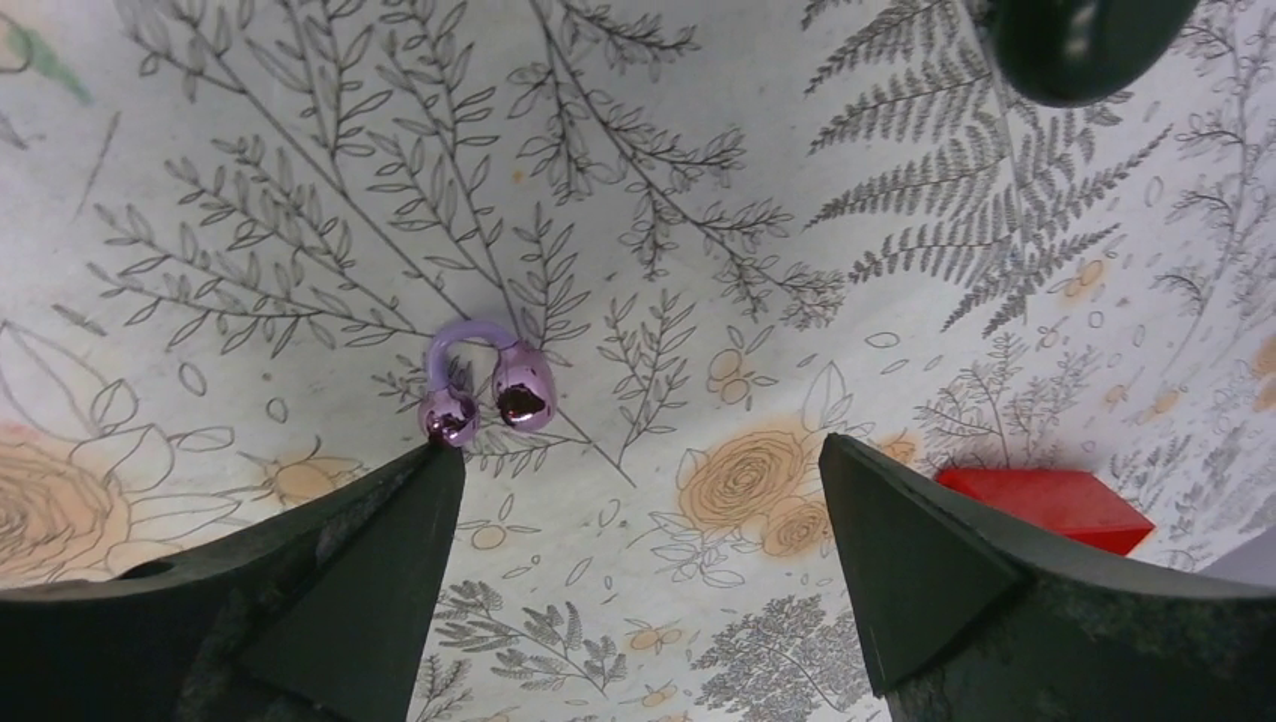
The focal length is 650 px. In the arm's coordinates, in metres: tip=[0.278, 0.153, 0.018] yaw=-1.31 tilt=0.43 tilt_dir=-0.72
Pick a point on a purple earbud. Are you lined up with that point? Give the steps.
Purple earbud: at (519, 376)
Going straight down, the gripper lands at: (618, 406)
Gap right in the image ~ -0.024 m
Gap up in the image ~ 0.023 m
Image right, in the arm's axes = (cos(yaw), sin(yaw)) = (cos(-1.31), sin(-1.31)) = (0.258, -0.966)
Image up, in the arm's axes = (-sin(yaw), cos(yaw)) = (0.966, 0.258)
Move = gap right * image right + gap up * image up = -0.024 * (0.258, -0.966) + 0.023 * (0.966, 0.258) = (0.016, 0.029) m
New position = tip + move = (0.278, 0.153) + (0.016, 0.029) = (0.294, 0.182) m
Distance to move = sqrt(0.016**2 + 0.029**2) = 0.033 m
Lined up (within 0.02 m)? 0.033 >= 0.02, so no
